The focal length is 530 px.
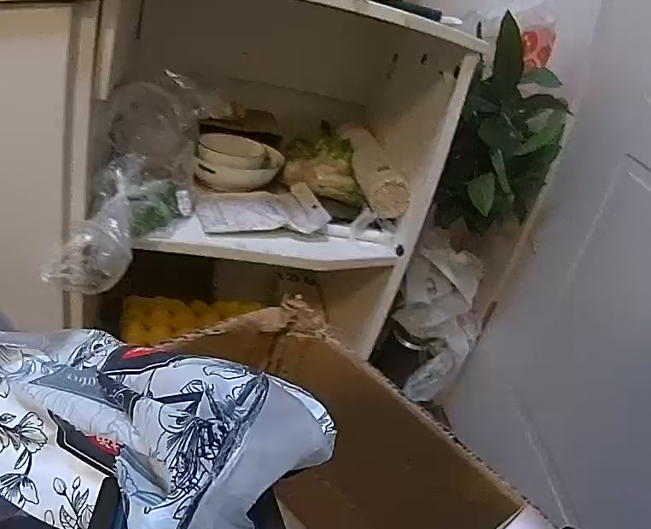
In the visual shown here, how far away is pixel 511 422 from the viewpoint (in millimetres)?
982

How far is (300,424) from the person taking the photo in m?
0.105

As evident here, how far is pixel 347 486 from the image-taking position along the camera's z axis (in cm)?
30.5

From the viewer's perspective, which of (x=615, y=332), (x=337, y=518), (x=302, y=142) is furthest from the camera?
(x=302, y=142)

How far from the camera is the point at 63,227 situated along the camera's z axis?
609mm

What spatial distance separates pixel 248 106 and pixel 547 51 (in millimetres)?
599

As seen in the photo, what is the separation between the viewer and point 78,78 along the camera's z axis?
0.534 m

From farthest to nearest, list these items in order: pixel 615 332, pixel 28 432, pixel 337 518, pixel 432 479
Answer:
1. pixel 615 332
2. pixel 337 518
3. pixel 432 479
4. pixel 28 432

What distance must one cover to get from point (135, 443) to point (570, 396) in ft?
2.964

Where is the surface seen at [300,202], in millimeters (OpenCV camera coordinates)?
(-36, -97, 827)

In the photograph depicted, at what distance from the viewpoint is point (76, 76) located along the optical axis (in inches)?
20.93

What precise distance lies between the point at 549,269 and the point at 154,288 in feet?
2.571

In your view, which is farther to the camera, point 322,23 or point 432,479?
point 322,23

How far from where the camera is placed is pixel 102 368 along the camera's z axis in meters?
0.120

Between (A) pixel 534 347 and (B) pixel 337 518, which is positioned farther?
(A) pixel 534 347

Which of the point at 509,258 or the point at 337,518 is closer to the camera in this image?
the point at 337,518

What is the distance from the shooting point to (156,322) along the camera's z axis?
937mm

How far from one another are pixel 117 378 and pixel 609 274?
0.874 meters

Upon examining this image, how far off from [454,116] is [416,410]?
0.562 m

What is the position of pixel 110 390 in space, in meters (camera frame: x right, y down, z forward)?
(-0.051, 0.029, 0.115)

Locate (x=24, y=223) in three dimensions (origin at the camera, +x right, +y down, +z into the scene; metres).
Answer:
(-0.375, -0.065, 0.591)

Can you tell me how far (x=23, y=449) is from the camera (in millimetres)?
104

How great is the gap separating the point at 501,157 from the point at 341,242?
0.298 metres
